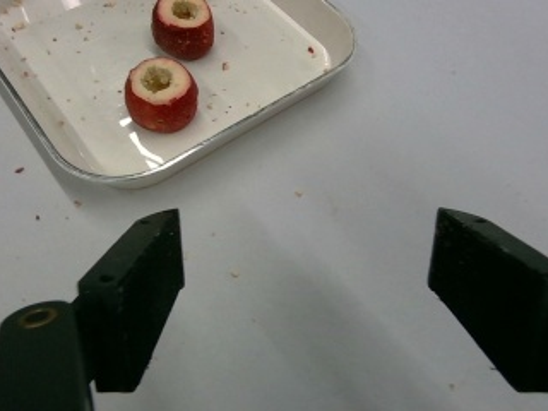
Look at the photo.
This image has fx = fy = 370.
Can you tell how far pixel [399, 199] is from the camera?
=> 16.4 cm
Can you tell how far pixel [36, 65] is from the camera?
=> 17.4 cm
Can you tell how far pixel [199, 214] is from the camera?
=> 15.1 cm
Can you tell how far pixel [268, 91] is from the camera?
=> 18.1 cm
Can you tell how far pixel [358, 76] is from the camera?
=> 19.7 cm
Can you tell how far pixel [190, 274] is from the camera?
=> 13.9 cm
